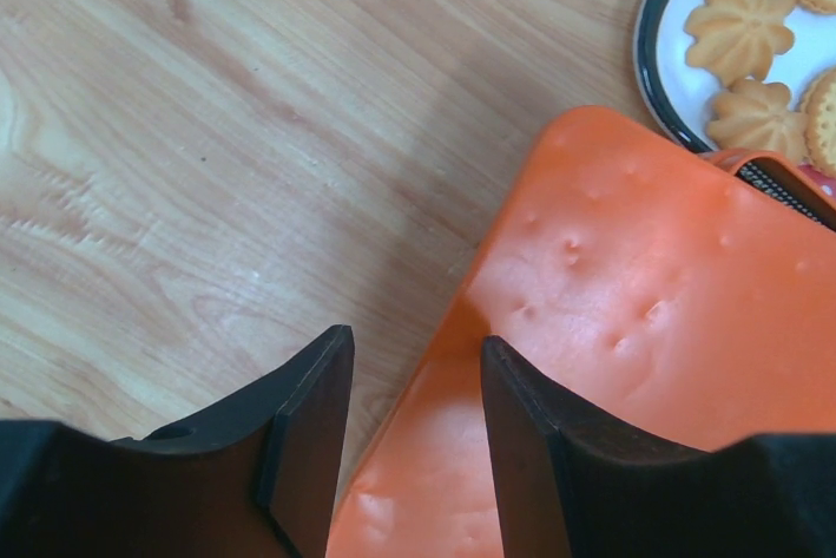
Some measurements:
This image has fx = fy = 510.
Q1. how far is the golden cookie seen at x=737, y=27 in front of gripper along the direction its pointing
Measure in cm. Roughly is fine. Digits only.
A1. 13

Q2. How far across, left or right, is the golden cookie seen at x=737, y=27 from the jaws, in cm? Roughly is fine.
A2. right by 13

